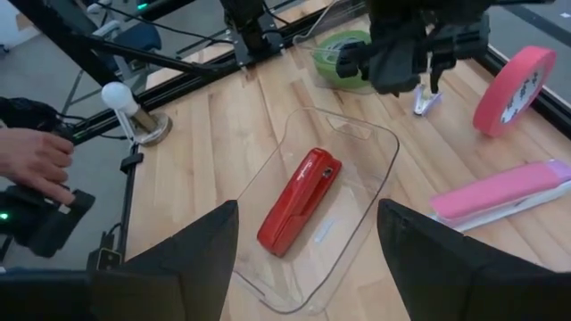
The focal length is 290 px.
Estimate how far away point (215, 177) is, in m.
0.568
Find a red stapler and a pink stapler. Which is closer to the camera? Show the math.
Red stapler: pixel (316, 173), depth ≈ 42.7 cm
Pink stapler: pixel (533, 183), depth ≈ 32.0 cm
Compare the depths: 32.0 < 42.7
Closer: pink stapler
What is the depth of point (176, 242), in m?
0.069
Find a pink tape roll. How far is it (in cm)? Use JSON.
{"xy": [514, 88], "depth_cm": 34.4}
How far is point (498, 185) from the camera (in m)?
0.323
